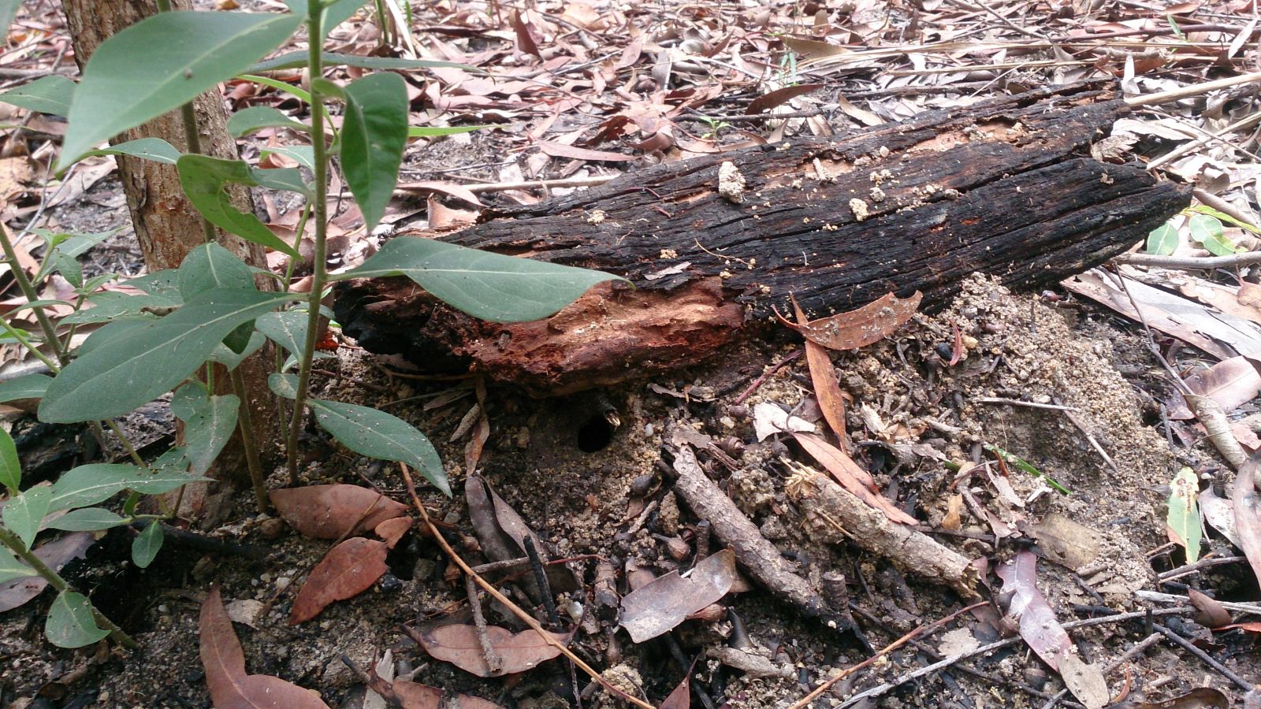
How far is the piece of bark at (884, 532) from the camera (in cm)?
66.9
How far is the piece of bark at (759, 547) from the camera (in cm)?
66.4
